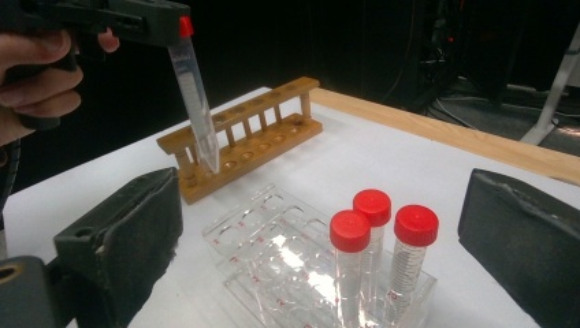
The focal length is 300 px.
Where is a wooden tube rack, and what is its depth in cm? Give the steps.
Location: (263, 144)
Edges: (235, 107), (262, 164)
Span in pixels = √((262 - 235)² + (164 - 107)²) = 63 px
Actual span ≈ 8.8 cm
Distance = focal length · actual span / span in pixels = 300 · 8.8 / 63 = 41.9 cm
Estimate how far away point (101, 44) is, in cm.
20.8
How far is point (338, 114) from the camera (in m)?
0.530
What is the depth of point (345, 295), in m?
0.180
